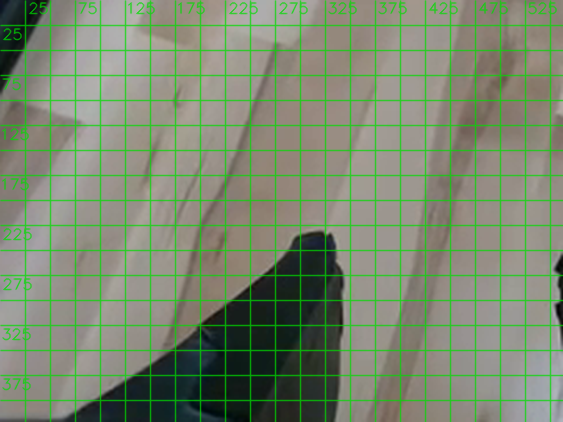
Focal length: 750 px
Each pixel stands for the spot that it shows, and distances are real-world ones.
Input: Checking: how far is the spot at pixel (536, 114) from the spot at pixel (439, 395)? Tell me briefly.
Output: Looks like 13.8 cm.
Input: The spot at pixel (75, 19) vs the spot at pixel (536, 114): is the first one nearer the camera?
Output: No.
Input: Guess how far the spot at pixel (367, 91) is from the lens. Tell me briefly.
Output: Depth: 36.7 cm.
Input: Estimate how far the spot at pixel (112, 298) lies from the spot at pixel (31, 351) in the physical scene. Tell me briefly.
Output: I'd say 4.2 cm.
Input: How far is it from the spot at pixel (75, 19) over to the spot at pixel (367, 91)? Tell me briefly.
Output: Around 16.1 cm, point to point.
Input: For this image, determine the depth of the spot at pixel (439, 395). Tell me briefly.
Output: 32.4 cm, roughly.
